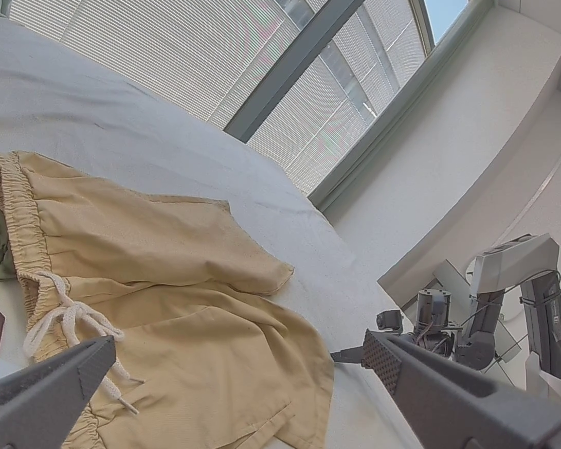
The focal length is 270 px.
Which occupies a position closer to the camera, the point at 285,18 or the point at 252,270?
the point at 252,270

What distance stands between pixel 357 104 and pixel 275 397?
2050mm

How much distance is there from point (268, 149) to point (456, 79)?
5.633 ft

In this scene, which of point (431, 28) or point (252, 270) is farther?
point (431, 28)

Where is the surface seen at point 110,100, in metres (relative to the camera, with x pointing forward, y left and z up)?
(0.576, 0.449, 0.335)

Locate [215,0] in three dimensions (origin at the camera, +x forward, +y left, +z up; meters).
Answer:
(0.936, 0.259, 1.012)

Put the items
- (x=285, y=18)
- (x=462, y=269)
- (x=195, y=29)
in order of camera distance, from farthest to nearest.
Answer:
(x=462, y=269) > (x=285, y=18) > (x=195, y=29)

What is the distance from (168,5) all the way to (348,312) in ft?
4.333

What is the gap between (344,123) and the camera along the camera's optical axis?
1.968 m

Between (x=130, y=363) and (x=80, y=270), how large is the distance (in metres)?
0.092

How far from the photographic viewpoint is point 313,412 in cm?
32.3

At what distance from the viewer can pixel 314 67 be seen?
1.467 meters

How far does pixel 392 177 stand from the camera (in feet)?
6.865

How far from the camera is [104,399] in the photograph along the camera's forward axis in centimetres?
15.1

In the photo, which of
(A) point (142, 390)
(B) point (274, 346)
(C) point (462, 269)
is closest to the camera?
(A) point (142, 390)

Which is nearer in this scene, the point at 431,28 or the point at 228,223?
the point at 228,223

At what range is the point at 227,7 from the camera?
0.993 m

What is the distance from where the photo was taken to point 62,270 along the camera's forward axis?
0.173m

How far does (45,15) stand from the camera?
0.558m

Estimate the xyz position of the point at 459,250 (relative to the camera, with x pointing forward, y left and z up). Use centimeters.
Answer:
(237.6, -174.6, -26.9)

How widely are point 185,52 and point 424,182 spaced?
1872 millimetres

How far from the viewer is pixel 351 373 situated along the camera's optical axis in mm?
466

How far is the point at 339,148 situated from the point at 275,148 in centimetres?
65.0
